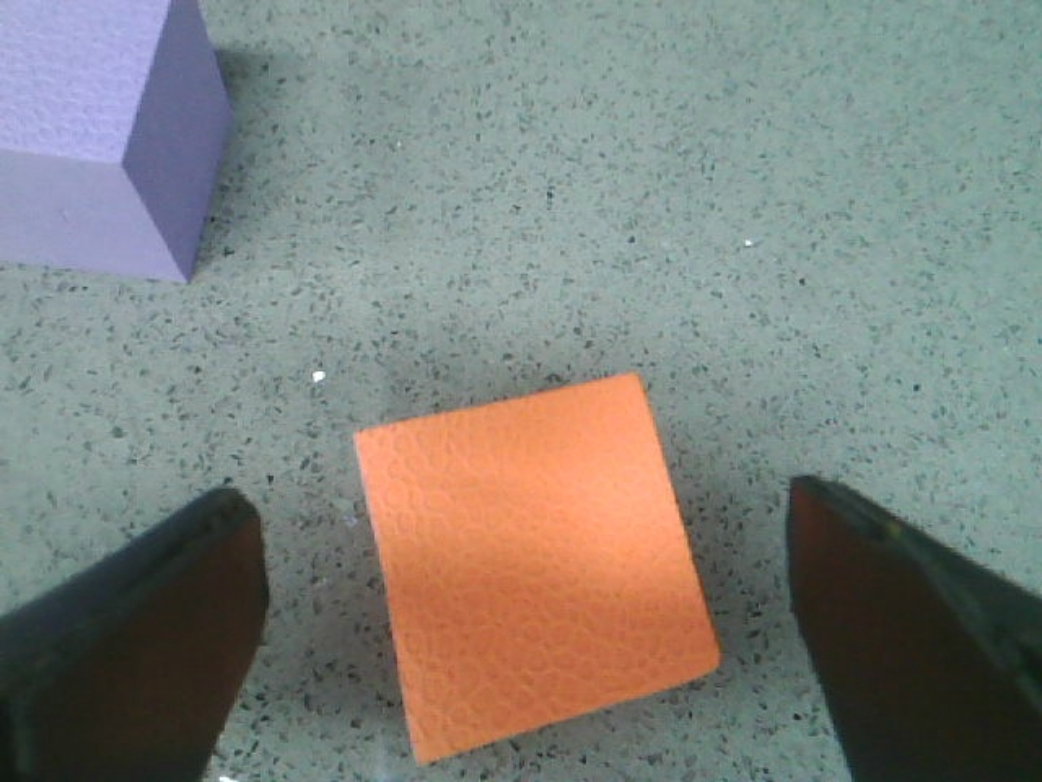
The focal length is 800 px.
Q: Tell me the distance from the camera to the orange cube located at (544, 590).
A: Around 14.7 cm.
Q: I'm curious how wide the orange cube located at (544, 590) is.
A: 5.7 cm
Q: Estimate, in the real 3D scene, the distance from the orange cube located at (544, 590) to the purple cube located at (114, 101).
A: approx 13.7 cm
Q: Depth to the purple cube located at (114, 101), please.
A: 17.4 cm.
